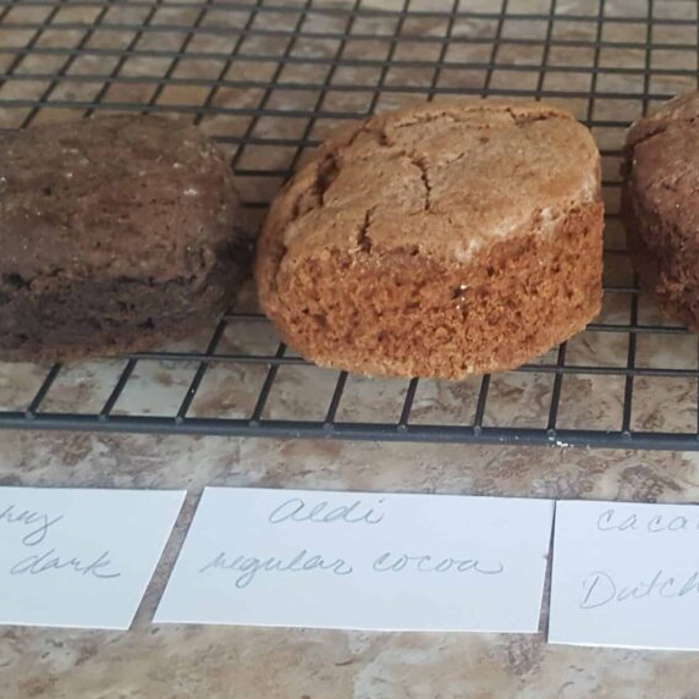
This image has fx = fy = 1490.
The distance between the lens and the point at (18, 554) is 35.7 cm.
The reddish brown biscuit at (436, 242) is at a depth of 34.0 cm.
The camera sees the handwritten label card at (361, 562) at a depth of 35.4 cm.
Along the camera's viewing axis, the very dark chocolate biscuit at (91, 240) is 35.3 cm out.
